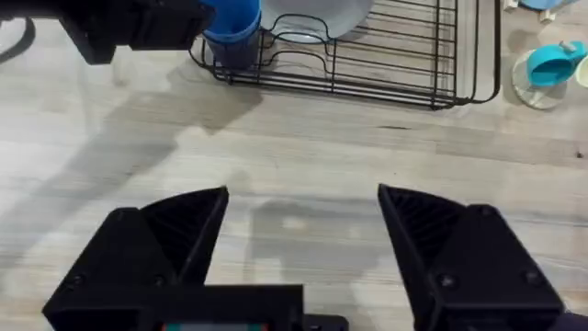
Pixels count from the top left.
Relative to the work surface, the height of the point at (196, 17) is 24.3 centimeters.
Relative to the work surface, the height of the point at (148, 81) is 0.0 centimeters.
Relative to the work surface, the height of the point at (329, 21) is 3.6 centimeters.
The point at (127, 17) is 26.9 centimeters above the work surface.
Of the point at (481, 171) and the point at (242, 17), the point at (481, 171) is lower.
